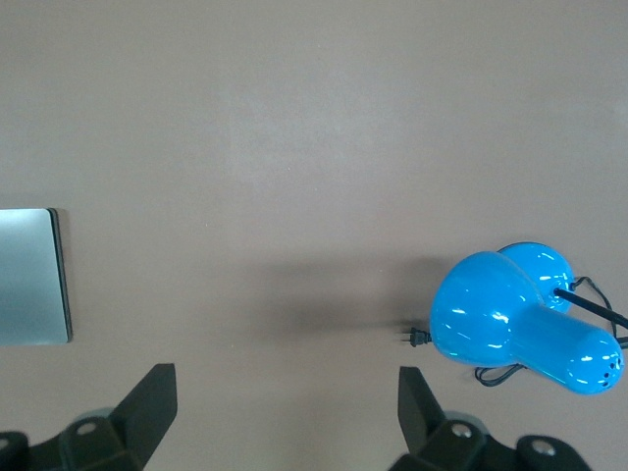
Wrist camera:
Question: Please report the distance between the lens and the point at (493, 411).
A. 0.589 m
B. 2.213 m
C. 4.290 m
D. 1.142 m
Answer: A

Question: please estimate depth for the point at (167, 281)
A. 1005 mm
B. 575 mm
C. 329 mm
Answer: B

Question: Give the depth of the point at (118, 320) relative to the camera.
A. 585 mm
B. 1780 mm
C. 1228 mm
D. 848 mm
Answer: A

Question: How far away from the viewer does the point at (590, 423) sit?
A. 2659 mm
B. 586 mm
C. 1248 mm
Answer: B

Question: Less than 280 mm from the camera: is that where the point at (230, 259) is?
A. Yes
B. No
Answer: B

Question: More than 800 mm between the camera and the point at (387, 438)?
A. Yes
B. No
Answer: B

